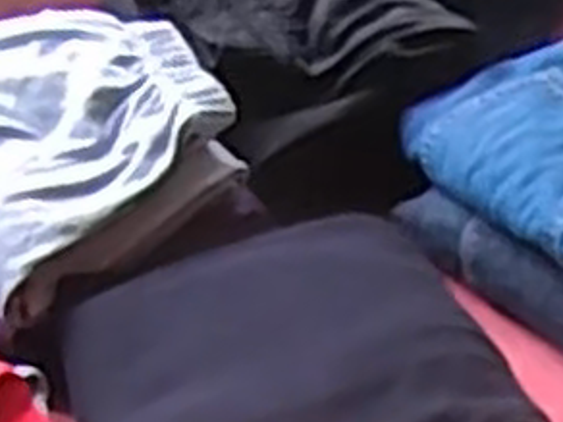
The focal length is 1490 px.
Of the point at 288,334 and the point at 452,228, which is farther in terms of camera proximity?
the point at 452,228

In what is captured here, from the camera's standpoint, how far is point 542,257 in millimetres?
843

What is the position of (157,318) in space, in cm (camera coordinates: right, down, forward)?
(-6.6, 5.7, 78.8)

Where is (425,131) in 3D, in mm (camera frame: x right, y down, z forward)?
(88, -49, 923)

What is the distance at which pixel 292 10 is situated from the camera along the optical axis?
3.253ft

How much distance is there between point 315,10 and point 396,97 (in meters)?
0.08

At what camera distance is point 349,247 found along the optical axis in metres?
0.83

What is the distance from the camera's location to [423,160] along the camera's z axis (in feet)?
3.02

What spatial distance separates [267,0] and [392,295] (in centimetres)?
28.3

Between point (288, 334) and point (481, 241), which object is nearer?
point (288, 334)

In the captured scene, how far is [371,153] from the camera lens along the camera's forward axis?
937 millimetres

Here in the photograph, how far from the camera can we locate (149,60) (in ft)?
2.98

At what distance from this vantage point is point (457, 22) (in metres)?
0.96

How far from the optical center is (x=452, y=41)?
3.136ft

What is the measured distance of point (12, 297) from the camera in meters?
0.83

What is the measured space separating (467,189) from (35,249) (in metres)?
0.25

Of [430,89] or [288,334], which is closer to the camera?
[288,334]

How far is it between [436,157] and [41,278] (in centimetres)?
24.9

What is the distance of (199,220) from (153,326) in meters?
0.10

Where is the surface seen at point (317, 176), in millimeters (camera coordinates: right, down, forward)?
(22, -22, 931)

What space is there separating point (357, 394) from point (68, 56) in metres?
0.32
